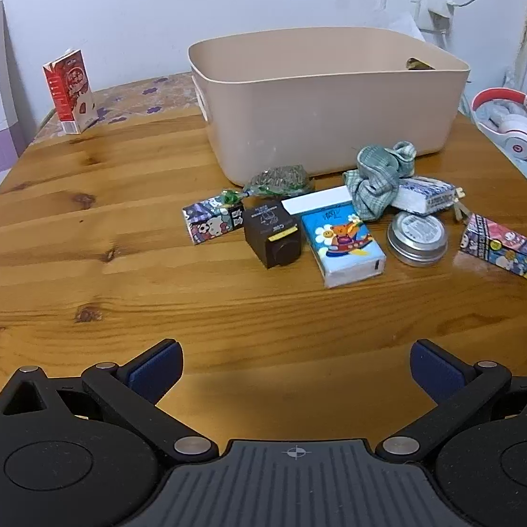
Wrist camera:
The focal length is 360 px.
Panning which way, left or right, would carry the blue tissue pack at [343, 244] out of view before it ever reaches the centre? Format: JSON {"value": "left"}
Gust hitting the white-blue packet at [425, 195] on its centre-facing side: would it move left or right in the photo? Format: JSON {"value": "right"}
